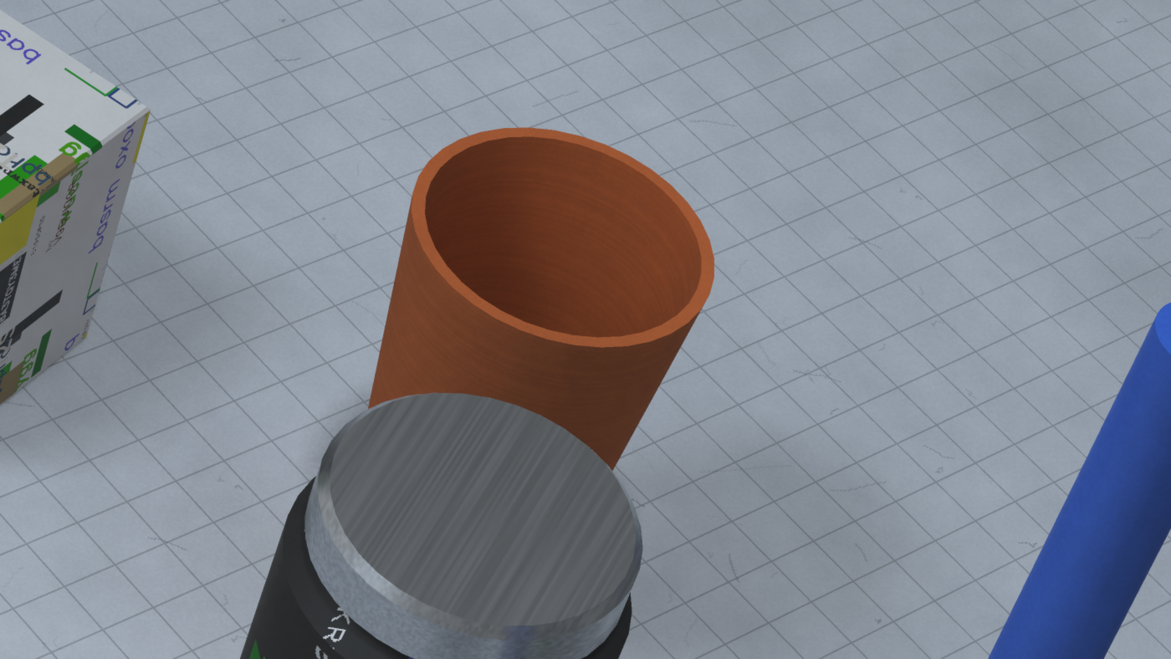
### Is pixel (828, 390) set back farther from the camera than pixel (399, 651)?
Yes.

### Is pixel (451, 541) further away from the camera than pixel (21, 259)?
No.

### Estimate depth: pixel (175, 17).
Roughly 1.237 m.

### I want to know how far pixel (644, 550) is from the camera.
Roughly 1.144 m.

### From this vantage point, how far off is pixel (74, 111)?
Roughly 1.086 m.

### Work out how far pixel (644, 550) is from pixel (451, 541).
Roughly 0.211 m.

